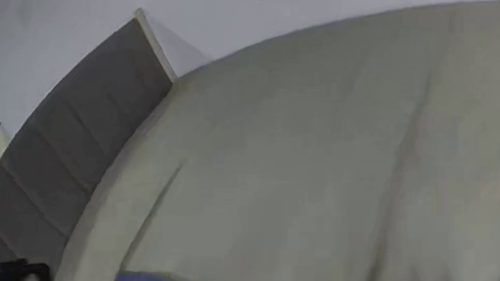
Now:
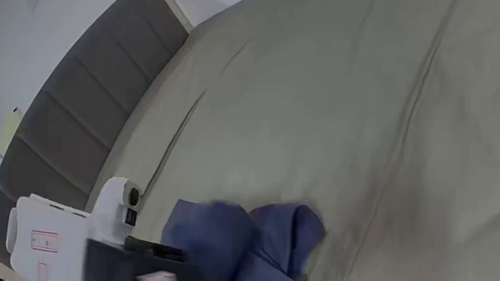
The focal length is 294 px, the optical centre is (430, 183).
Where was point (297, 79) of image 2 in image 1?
[279, 157]
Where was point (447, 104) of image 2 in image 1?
[423, 195]
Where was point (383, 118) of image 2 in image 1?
[362, 207]
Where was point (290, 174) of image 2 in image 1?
[273, 258]
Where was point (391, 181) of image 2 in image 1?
[372, 272]
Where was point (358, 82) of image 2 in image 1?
[338, 167]
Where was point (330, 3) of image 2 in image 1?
[310, 75]
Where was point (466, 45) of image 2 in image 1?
[440, 131]
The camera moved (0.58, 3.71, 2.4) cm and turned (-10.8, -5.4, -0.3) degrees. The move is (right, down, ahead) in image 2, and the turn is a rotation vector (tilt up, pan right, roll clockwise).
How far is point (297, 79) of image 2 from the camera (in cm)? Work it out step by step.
Same point in image 1: (279, 157)
Lens distortion: too large to triangulate
Depth by eye ~ 41.7 cm
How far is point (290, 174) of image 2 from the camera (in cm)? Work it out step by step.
Same point in image 1: (273, 258)
Lens distortion: too large to triangulate
Depth by eye ~ 32.0 cm
